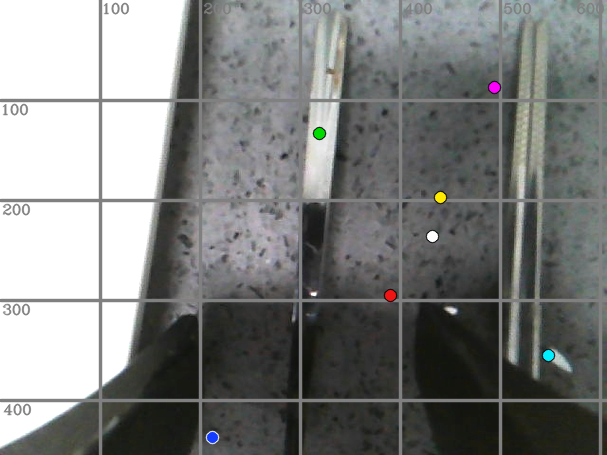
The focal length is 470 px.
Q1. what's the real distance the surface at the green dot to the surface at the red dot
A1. It's about 48 millimetres.

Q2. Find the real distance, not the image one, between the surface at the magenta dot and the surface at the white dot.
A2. It comes to 44 millimetres.

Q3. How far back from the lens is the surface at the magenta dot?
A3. Maybe 129 millimetres.

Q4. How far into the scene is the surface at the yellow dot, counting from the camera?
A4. The depth is 128 millimetres.

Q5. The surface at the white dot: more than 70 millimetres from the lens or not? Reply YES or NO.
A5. YES

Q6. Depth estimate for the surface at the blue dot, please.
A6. 126 millimetres from the camera.

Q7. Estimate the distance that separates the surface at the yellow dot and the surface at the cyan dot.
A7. Looks like 50 millimetres.

